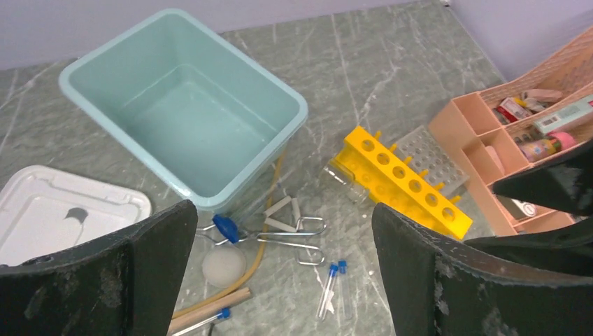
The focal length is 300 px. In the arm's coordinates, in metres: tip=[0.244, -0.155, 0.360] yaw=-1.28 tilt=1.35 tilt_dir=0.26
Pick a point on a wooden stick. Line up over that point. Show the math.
Wooden stick: at (203, 313)
Going straight down, the gripper lands at: (258, 281)
Offset right in the picture ≈ -0.074 m
Offset up in the picture ≈ -0.047 m
Picture right, in the arm's axes = (cos(yaw), sin(yaw)) = (cos(-1.28), sin(-1.28)) = (0.287, -0.958)
Picture up, in the arm's axes = (-sin(yaw), cos(yaw)) = (0.958, 0.287)
Move = offset right × picture right + offset up × picture up = -0.074 × (0.287, -0.958) + (-0.047) × (0.958, 0.287) = (-0.066, 0.057) m
Goal = tip + move = (0.244, -0.155) + (-0.066, 0.057) = (0.178, -0.098) m
Distance to move = √((-0.066)² + 0.057²) = 0.087 m
Lined up to begin with (within 0.02 m)? 0.087 ≥ 0.02, so no
